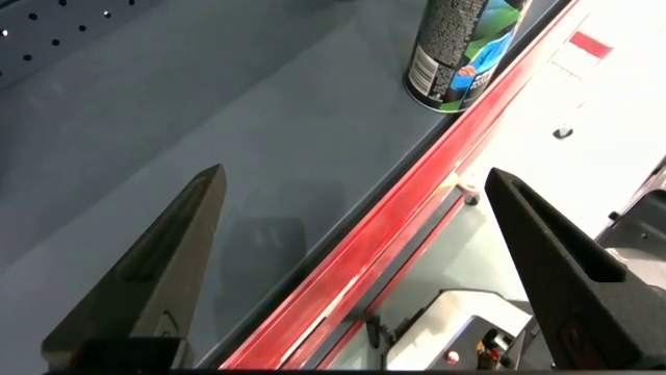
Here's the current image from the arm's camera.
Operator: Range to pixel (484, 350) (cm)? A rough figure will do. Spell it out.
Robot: Eighty-seven centimetres
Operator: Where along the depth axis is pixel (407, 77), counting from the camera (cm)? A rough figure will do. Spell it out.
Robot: Twenty-nine centimetres
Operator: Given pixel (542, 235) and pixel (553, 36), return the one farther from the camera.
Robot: Pixel (553, 36)
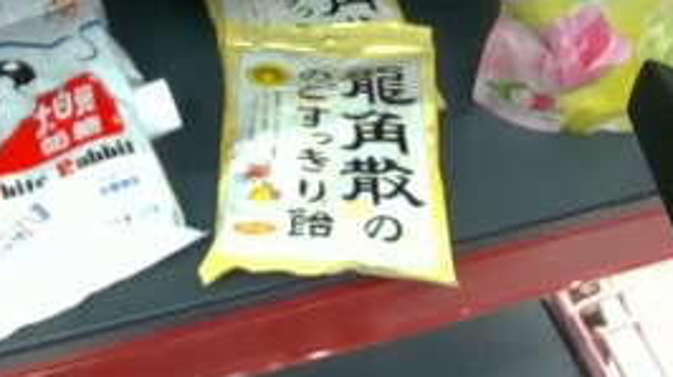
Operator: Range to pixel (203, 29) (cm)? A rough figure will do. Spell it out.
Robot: Fifty-six centimetres
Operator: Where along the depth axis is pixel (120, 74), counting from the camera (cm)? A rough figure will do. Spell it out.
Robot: Forty-eight centimetres
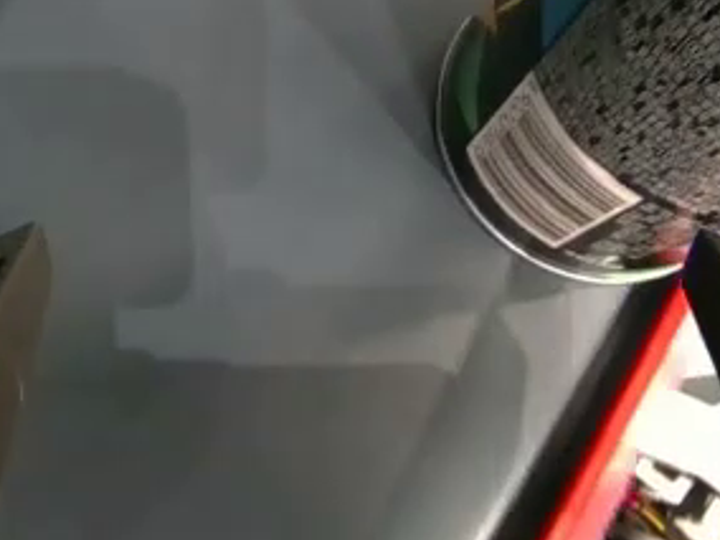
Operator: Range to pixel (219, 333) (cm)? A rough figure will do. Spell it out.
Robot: Sixteen centimetres
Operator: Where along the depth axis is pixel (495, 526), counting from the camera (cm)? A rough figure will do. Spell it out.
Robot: Sixteen centimetres
